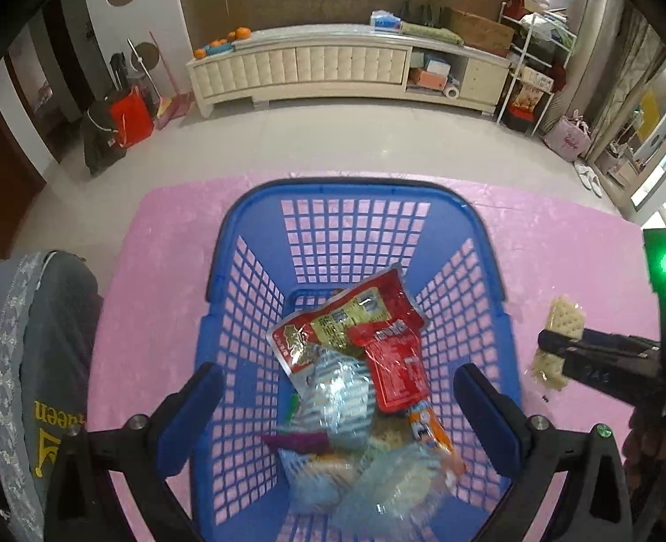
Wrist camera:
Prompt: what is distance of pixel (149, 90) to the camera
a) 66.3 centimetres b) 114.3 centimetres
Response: b) 114.3 centimetres

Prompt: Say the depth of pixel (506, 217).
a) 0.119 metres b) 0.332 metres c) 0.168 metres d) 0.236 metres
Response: b) 0.332 metres

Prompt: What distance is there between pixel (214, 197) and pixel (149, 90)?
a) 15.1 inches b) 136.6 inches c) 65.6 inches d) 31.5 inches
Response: c) 65.6 inches

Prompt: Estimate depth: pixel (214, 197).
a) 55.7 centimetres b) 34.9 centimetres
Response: b) 34.9 centimetres

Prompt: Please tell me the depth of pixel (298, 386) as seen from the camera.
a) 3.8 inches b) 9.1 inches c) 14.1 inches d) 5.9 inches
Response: b) 9.1 inches

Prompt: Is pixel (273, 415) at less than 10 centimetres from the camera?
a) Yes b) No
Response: b) No

